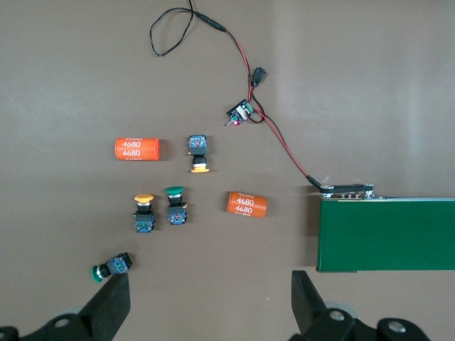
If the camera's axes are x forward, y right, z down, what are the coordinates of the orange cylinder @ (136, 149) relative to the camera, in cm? (55.1, -18.6, -4.8)
